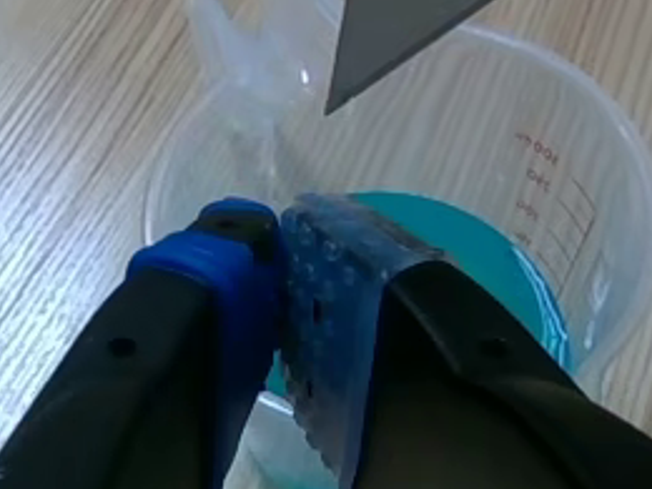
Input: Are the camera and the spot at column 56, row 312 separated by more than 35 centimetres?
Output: no
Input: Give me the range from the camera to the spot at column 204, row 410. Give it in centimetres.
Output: 9.8 centimetres
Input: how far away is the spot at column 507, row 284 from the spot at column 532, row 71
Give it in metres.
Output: 0.054 metres
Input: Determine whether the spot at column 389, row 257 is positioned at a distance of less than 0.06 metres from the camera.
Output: no
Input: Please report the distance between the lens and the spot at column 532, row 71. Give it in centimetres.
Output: 20.4 centimetres
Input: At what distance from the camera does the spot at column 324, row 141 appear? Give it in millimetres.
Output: 233 millimetres
